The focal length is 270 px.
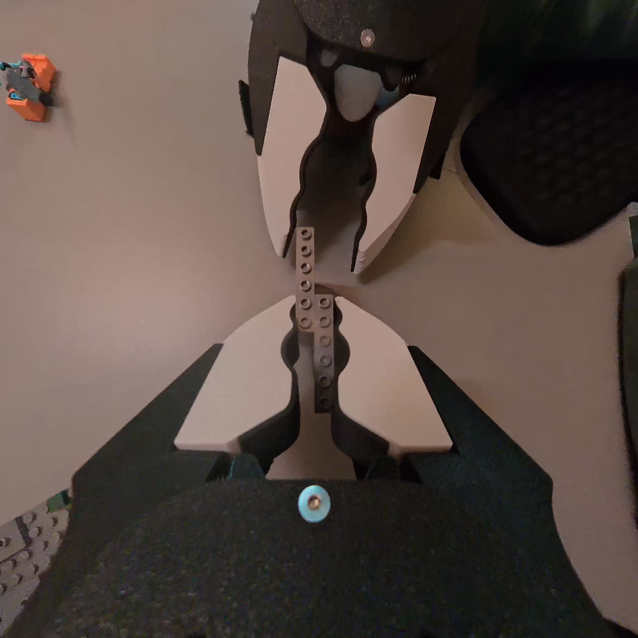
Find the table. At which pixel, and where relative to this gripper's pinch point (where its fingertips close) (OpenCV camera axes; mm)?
[138,241], offset (-121, -43, 38)

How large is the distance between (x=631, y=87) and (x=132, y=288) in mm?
412

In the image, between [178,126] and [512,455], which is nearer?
[512,455]

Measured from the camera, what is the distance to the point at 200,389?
7.6 cm

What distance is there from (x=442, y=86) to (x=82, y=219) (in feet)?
0.741

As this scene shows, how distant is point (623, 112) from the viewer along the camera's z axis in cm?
21.2

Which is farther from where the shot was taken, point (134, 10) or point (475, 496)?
point (134, 10)

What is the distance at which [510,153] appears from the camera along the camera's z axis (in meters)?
0.199

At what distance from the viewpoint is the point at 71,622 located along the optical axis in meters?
0.036

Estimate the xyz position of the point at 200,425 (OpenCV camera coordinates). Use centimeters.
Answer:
(-2.9, 2.6, 6.6)

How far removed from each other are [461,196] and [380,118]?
11.6cm

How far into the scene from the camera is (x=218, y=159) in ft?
0.644

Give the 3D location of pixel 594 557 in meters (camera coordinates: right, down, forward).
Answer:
(0.181, 0.157, 0.176)

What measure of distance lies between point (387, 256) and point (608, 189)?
173mm

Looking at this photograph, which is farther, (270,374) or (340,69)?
(340,69)

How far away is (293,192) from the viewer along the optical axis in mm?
145

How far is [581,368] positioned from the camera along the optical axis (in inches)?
7.75

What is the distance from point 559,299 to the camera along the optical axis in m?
0.204
